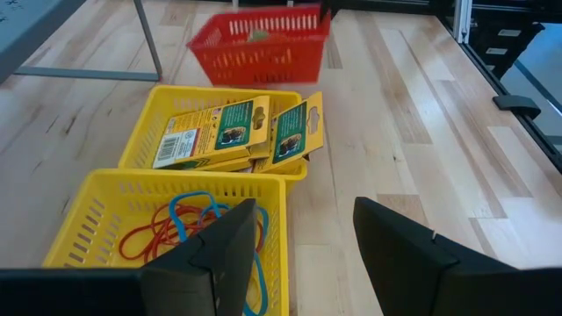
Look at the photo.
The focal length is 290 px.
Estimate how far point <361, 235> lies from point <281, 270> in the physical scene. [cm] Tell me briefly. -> Going straight from point <281, 270> to point <361, 235> covers 10.0 cm.
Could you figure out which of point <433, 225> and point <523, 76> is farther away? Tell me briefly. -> Of the two, point <433, 225> and point <523, 76>, the farther is point <523, 76>.
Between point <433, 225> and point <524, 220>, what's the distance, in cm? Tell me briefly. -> The vector from point <433, 225> to point <524, 220> has a length of 10.0 cm.
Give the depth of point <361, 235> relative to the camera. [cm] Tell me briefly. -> Point <361, 235> has a depth from the camera of 9.8 cm.
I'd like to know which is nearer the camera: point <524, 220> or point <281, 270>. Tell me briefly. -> Comparing how far point <524, 220> and point <281, 270> are from the camera, the nearer is point <281, 270>.
